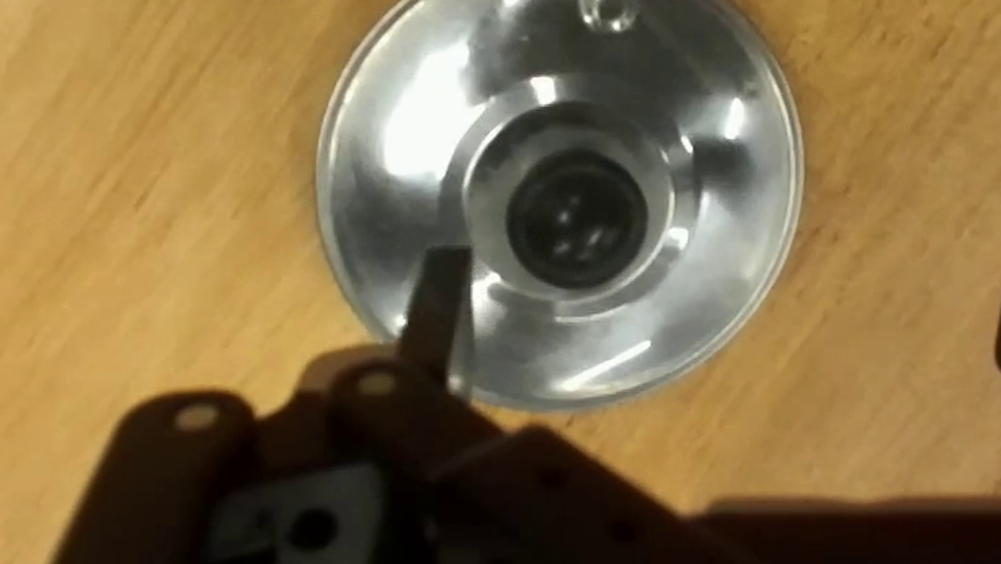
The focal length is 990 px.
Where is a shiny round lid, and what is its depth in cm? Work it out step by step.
Position in the image: (561, 122)
Edges: (361, 46), (762, 297)
Size in the image = √((762 - 361)² + (297 - 46)²) = 473 px
Real size ≈ 9.4 cm
Distance from the camera = focal length · real size / size in the image = 990 · 9.4 / 473 = 19.7 cm
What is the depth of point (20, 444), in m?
0.204
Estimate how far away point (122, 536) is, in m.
0.088
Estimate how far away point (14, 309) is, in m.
0.196
